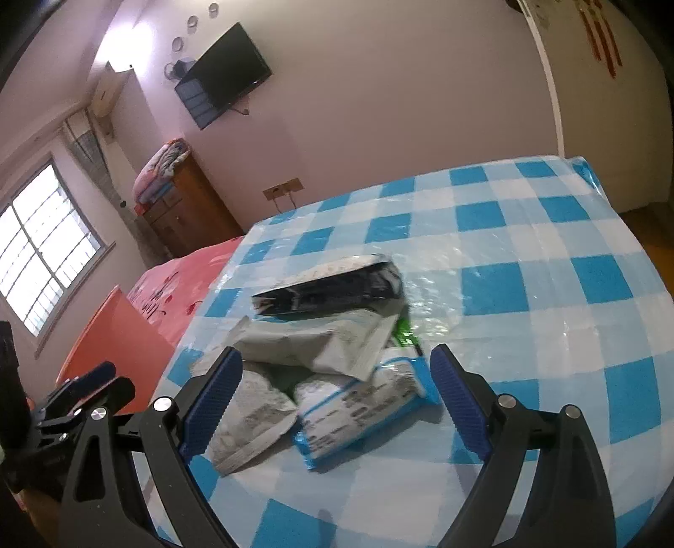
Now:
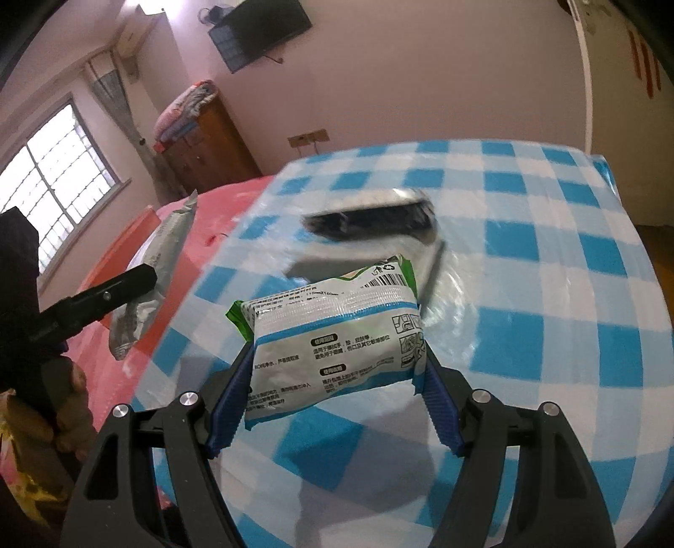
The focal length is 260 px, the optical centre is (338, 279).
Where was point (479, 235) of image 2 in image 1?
[455, 291]
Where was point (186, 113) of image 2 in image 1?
[161, 173]
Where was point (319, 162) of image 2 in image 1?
[282, 222]
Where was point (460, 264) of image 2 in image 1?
[434, 332]
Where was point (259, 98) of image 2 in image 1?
[231, 153]
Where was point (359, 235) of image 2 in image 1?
[314, 315]
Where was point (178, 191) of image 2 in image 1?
[163, 253]
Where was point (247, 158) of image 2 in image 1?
[225, 215]
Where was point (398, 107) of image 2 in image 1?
[366, 146]
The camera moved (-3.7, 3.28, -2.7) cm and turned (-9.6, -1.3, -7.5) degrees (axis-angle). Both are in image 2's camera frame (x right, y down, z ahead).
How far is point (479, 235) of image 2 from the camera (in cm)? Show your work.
Same point in image 1: (455, 291)
Lens distortion: too large to triangulate
Depth by eye ≈ 23.1 cm
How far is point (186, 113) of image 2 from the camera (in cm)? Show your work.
Same point in image 1: (161, 173)
Lens distortion: too large to triangulate
Depth by eye ≈ 135.9 cm
